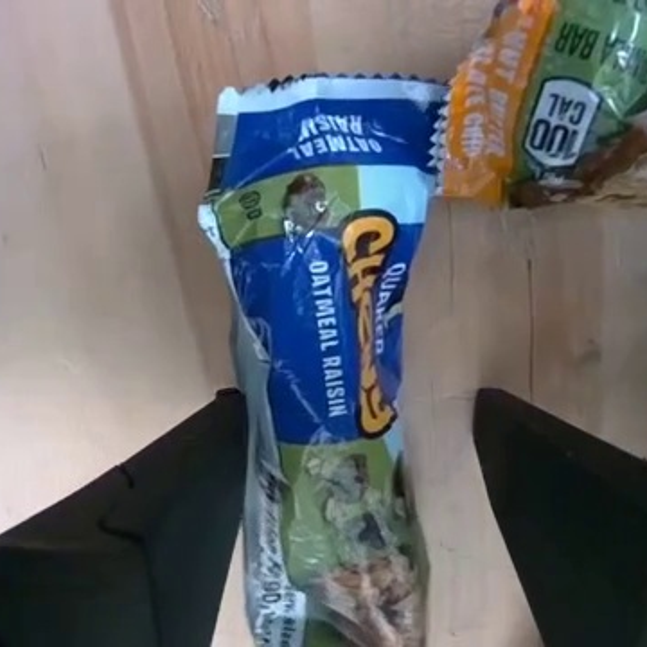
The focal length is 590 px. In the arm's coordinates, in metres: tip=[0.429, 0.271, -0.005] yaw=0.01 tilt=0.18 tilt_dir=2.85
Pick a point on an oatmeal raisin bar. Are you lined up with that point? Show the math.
Oatmeal raisin bar: at (326, 342)
Spot straight below the gripper: (379, 418)
Offset right in the image: about -0.005 m
Offset up in the image: about 0.025 m
Image right, in the arm's axes = (cos(yaw), sin(yaw)) = (cos(0.01), sin(0.01)) = (1.000, 0.010)
Image up, in the arm's axes = (-sin(yaw), cos(yaw)) = (-0.010, 1.000)
Move = offset right * image right + offset up * image up = -0.005 * (1.000, 0.010) + 0.025 * (-0.010, 1.000) = (-0.005, 0.025) m
Goal = tip + move = (0.429, 0.271) + (-0.005, 0.025) = (0.424, 0.296) m
Distance to move = sqrt((-0.005)^2 + 0.025^2) = 0.025 m
Lined up (within 0.02 m)? 0.025 >= 0.02, so no
